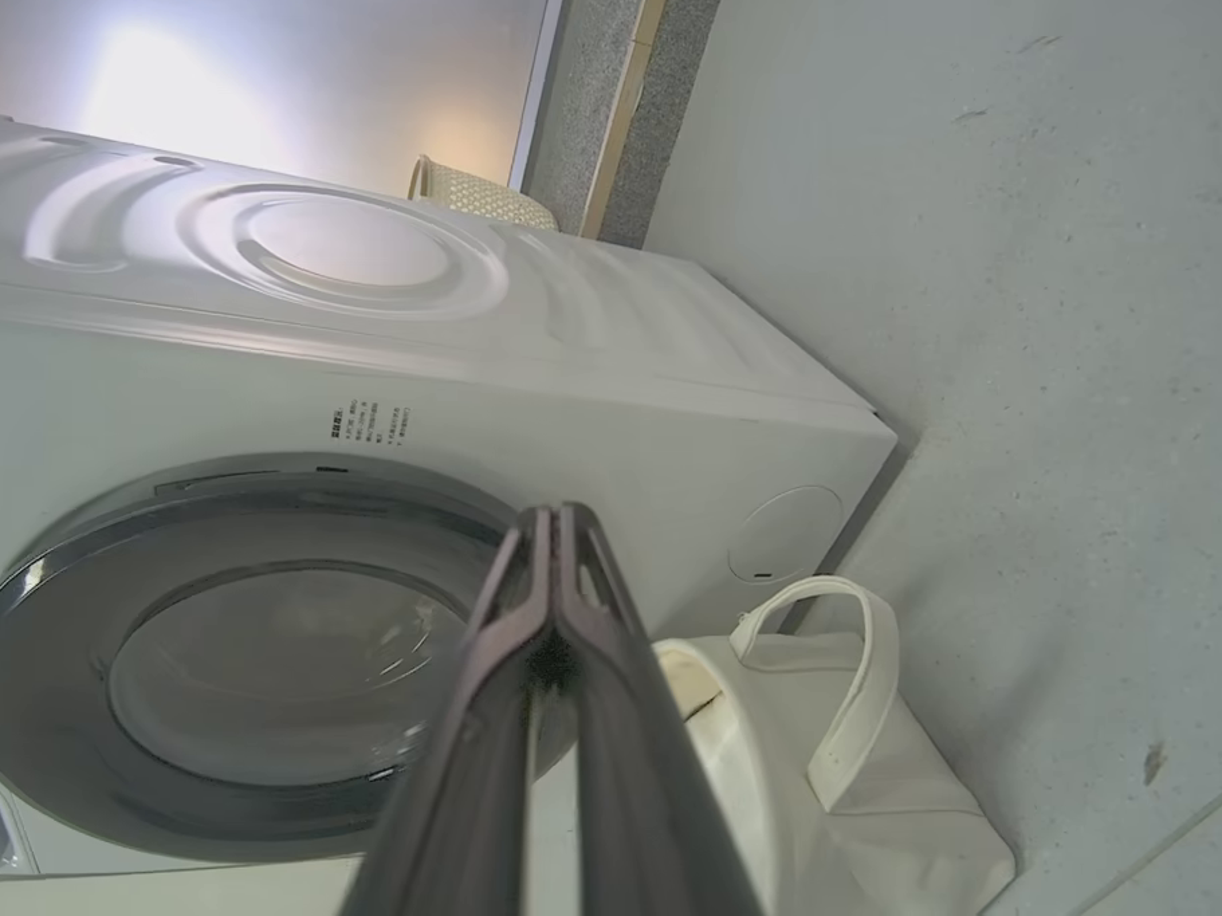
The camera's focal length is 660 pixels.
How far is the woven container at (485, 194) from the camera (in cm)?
113.0
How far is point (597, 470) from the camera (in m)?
0.491
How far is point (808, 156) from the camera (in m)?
0.749
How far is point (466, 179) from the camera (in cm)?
107.4
